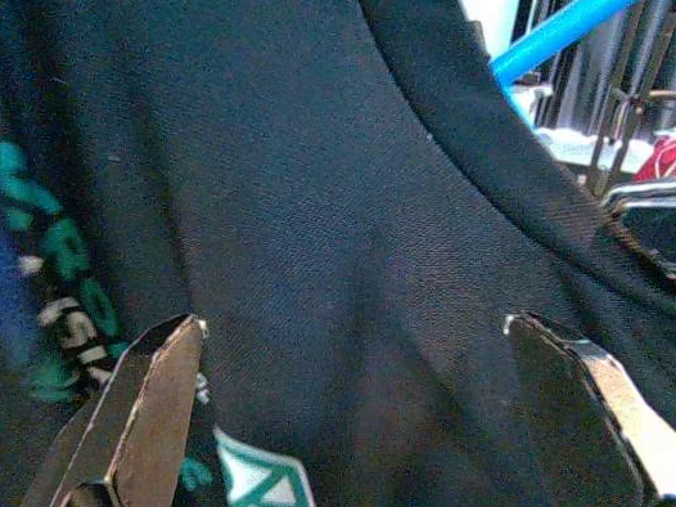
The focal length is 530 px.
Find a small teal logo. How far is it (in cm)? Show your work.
Position in the image: (264, 487)
Edges: (223, 480), (303, 465)
Size in pixels = √((303 - 223)² + (480 - 465)²) = 81 px
Actual size ≈ 2.5 cm
Distance = focal length · actual size / size in pixels = 530 · 2.5 / 81 = 16.4 cm
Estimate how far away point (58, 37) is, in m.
0.129
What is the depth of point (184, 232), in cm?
13.8
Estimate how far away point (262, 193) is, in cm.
12.9
